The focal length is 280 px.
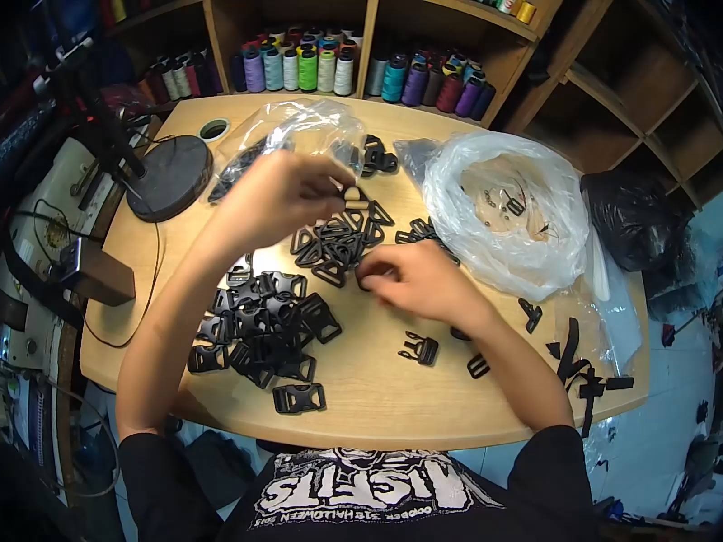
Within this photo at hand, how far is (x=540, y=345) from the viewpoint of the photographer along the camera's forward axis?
362 millimetres

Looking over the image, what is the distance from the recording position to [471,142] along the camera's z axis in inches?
14.33

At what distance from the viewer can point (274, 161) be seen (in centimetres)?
19.3

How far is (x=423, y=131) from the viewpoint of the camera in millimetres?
476

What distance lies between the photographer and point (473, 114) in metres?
0.629

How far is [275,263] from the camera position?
356 millimetres

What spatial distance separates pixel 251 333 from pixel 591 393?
0.577m

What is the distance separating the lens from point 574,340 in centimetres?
35.8

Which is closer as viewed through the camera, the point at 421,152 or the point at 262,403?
the point at 262,403

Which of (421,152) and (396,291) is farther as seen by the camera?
(421,152)

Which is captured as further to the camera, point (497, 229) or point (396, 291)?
point (497, 229)

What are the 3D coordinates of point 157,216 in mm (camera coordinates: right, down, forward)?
(-311, -88, 337)

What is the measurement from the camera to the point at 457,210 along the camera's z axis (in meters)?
0.371

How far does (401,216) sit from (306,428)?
1.039ft

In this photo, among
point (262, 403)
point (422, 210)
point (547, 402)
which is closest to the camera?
point (547, 402)

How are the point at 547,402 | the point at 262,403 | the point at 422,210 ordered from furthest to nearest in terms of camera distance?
the point at 422,210
the point at 262,403
the point at 547,402

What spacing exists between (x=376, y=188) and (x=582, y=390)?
507mm

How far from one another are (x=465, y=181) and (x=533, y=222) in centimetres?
14.7

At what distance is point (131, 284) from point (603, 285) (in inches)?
32.04

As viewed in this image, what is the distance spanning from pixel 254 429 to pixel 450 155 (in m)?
0.446

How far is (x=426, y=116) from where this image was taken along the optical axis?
18.82 inches

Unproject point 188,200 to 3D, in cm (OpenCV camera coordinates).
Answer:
(-26.2, -11.0, 35.6)

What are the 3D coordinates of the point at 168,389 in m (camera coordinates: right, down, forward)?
(-0.189, 0.113, 0.206)
